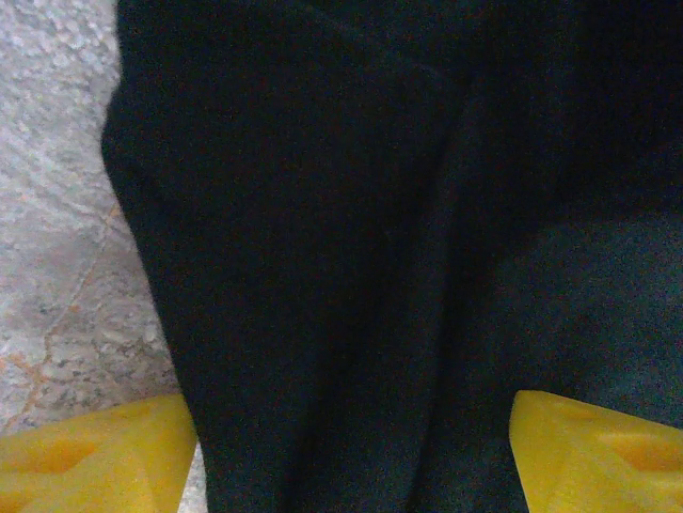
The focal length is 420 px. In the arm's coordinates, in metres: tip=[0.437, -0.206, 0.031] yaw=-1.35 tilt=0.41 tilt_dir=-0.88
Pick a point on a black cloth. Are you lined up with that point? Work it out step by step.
Black cloth: at (403, 213)
Spot straight below the gripper: (352, 414)
Gap right in the image: about 0.014 m
Gap up in the image: about 0.044 m
Image right, in the arm's axes = (cos(yaw), sin(yaw)) = (cos(-1.35), sin(-1.35)) = (0.219, -0.976)
Image up, in the arm's axes = (-sin(yaw), cos(yaw)) = (0.976, 0.219)
Move = gap right * image right + gap up * image up = 0.014 * (0.219, -0.976) + 0.044 * (0.976, 0.219) = (0.046, -0.004) m
New position = tip + move = (0.437, -0.206) + (0.046, -0.004) = (0.483, -0.210) m
Length of the move = sqrt(0.046^2 + (-0.004)^2) = 0.046 m
Lined up (within 0.02 m)? 0.046 >= 0.02, so no
